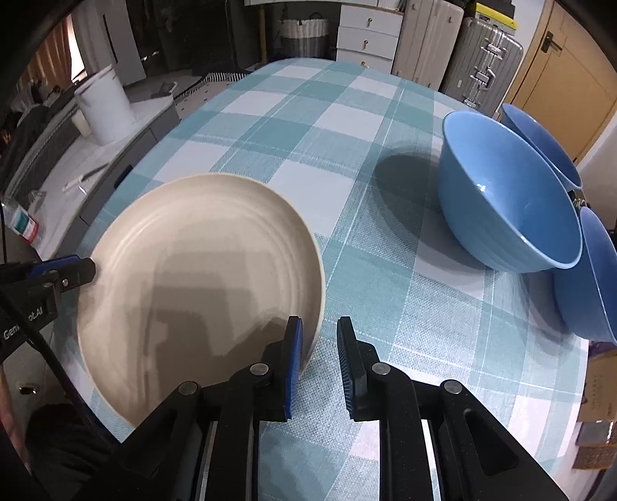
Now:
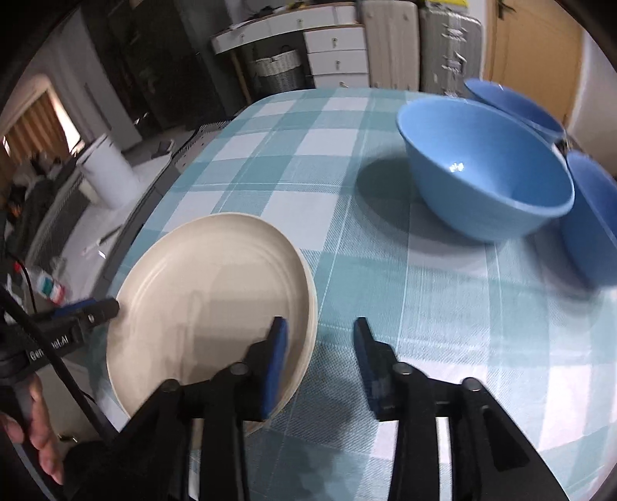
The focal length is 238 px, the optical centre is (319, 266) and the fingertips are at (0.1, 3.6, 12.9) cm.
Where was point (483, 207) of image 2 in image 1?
[499, 236]
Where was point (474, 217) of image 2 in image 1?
[485, 241]
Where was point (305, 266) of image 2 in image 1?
[319, 255]
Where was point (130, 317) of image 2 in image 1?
[106, 276]
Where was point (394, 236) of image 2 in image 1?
[404, 239]
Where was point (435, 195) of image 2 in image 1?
[454, 208]
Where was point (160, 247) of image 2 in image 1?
[151, 199]
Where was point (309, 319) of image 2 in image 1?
[319, 315]
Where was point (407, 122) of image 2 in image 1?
[452, 132]
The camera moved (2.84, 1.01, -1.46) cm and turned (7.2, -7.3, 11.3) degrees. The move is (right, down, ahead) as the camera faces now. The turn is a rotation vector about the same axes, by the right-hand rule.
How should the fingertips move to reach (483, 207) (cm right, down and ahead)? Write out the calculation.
Match in image 1: (499, 236)
Lens distortion: too large to triangulate
Depth by eye ≈ 11.6 cm
Right of the camera ≈ 10.0 cm
Down from the camera ≈ -3.6 cm
Offset = (right, down, depth) − fingertips = (10.0, -3.6, 11.6) − (0.1, 3.6, 12.9) = (9.9, -7.2, -1.3) cm
Between the fingers? no
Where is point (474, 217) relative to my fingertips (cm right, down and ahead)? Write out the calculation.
Match in image 1: (485, 241)
Lens distortion: too large to triangulate
Depth by eye ≈ 13.2 cm
Right of the camera ≈ 10.4 cm
Down from the camera ≈ -3.3 cm
Offset = (right, down, depth) − fingertips = (10.4, -3.3, 13.2) − (0.1, 3.6, 12.9) = (10.3, -6.9, 0.3) cm
Between the fingers? no
